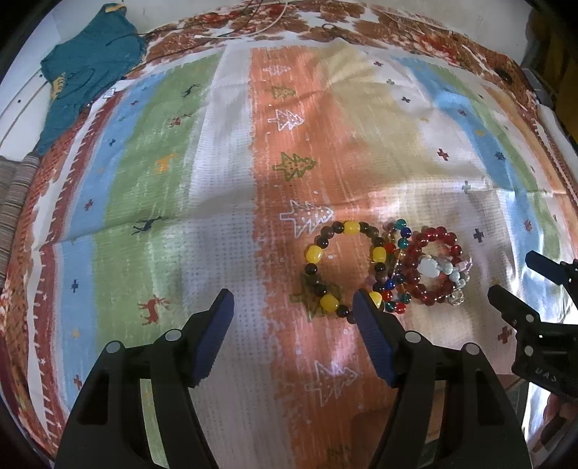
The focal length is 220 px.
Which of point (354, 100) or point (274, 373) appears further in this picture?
point (354, 100)

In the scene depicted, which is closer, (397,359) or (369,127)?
(397,359)

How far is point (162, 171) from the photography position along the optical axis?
8.02 inches

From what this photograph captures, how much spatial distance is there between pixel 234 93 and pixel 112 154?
0.199 metres

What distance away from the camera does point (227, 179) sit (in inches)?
7.94

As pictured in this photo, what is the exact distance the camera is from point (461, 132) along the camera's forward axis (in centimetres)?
23.7

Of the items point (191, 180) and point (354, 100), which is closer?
point (191, 180)

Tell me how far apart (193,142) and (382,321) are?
24.9cm

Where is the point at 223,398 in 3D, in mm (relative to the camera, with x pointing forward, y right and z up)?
(126, -51, -118)

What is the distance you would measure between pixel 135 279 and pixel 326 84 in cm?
34.0

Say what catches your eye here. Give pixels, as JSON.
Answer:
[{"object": "red bracelet", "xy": [436, 234]}, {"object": "yellow-and-brown bracelet", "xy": [317, 254]}, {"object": "teal garment", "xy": [87, 68]}, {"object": "pale pastel bracelet", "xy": [448, 268]}, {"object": "small multicoloured bracelet", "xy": [393, 253]}, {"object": "striped cushion", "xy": [12, 201]}]

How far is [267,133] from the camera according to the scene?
224 mm

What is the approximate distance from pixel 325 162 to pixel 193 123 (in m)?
0.174

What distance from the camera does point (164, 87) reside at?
28.1 centimetres

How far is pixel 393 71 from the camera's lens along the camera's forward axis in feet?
0.955

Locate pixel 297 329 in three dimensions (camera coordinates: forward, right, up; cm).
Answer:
(15.2, 0.4, -6.7)

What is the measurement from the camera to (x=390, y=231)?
0.182 meters

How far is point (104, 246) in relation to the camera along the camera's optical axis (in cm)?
17.0
